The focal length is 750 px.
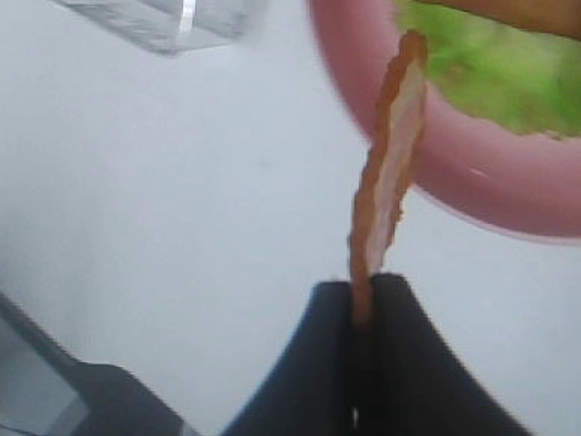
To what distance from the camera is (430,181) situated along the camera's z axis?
303mm

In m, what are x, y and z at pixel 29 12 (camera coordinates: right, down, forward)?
(-0.168, -0.133, 0.491)

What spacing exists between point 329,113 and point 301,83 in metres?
0.022

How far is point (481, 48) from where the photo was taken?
0.902ft

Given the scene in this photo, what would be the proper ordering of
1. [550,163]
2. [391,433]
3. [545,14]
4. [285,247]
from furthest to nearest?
[285,247], [550,163], [545,14], [391,433]

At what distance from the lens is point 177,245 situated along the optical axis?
444 millimetres

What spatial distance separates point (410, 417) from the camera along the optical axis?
8.1 centimetres

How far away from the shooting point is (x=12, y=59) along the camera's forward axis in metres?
0.512

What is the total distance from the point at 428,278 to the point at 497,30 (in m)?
0.123

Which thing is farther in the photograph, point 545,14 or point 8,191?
point 8,191

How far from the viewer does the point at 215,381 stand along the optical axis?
0.443m

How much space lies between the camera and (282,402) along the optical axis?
8.5cm

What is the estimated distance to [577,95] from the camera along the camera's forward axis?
256mm

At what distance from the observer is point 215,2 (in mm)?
388

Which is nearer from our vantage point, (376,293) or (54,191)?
(376,293)

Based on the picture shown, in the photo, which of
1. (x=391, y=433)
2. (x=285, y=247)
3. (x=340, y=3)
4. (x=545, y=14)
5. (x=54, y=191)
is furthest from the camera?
(x=54, y=191)

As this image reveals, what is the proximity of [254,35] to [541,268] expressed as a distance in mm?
181

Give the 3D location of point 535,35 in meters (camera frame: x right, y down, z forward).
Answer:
(0.088, -0.065, 0.259)

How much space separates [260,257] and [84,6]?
0.160 m

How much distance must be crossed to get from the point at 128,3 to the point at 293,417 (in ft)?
1.247

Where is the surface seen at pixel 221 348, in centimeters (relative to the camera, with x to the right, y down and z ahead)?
(-3.8, 7.2, 43.6)

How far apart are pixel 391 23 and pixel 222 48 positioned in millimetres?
113

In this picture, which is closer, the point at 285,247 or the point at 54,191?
the point at 285,247
